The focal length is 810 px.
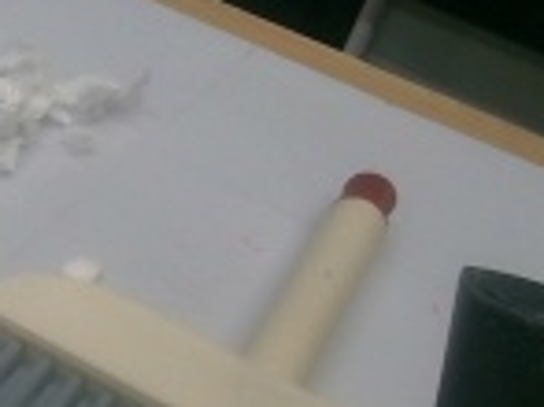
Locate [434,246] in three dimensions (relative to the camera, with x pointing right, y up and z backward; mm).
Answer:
(66, -19, -361)

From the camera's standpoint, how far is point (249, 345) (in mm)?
263

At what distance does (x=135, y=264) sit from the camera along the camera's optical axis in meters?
0.279

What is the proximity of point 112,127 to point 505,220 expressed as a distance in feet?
0.604

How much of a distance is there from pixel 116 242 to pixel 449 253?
0.482ft

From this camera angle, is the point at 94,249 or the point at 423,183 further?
the point at 423,183

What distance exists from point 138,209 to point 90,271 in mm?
49

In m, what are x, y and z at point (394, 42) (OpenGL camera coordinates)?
(0.231, 0.319, -1.759)

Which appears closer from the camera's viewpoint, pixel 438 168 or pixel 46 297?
pixel 46 297

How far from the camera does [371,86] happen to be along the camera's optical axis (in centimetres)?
53.7

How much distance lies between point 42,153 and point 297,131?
13.6 cm

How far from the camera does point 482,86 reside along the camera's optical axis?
1.746 m

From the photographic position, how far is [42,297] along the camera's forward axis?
230 millimetres

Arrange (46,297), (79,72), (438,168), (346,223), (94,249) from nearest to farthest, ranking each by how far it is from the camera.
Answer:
1. (46,297)
2. (94,249)
3. (346,223)
4. (79,72)
5. (438,168)

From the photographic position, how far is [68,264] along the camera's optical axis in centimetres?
26.6

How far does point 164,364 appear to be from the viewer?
0.737ft

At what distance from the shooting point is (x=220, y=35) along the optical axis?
47.6 cm

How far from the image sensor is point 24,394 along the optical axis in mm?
206

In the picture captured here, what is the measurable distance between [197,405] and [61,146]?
150 millimetres

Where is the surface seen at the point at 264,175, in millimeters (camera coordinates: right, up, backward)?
(-5, 12, -362)

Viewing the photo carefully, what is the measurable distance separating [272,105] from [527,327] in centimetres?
33.9

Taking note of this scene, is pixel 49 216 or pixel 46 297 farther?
pixel 49 216

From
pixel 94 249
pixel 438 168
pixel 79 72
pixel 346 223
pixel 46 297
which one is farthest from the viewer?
pixel 438 168
